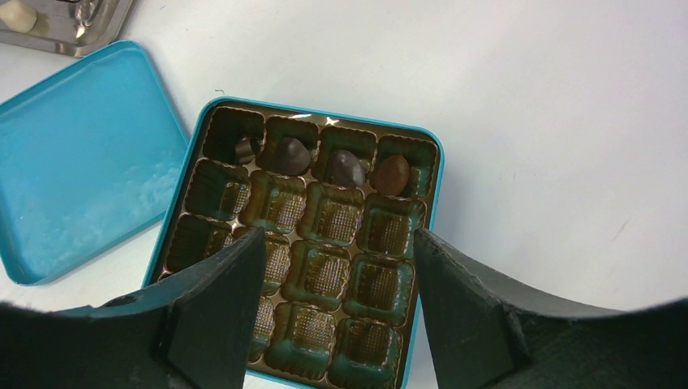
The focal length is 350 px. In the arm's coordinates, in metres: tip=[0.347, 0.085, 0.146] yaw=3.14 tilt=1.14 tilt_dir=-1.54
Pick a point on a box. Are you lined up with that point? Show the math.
Box: pixel (276, 203)
Going straight down, the gripper lands at: (351, 257)
Offset right in the picture ~ -0.058 m
Offset up in the picture ~ 0.043 m
Picture right, in the arm's axes = (cos(yaw), sin(yaw)) = (cos(3.14), sin(3.14)) = (-1.000, 0.002)
Picture up, in the arm's axes = (-sin(yaw), cos(yaw)) = (-0.002, -1.000)
Move = offset right * picture right + offset up * picture up = -0.058 * (-1.000, 0.002) + 0.043 * (-0.002, -1.000) = (0.058, -0.043) m
New position = tip + move = (0.347, 0.085) + (0.058, -0.043) = (0.405, 0.042) m
Length of the move = sqrt(0.058**2 + (-0.043)**2) = 0.072 m
Lined up (within 0.02 m)? 0.072 >= 0.02, so no
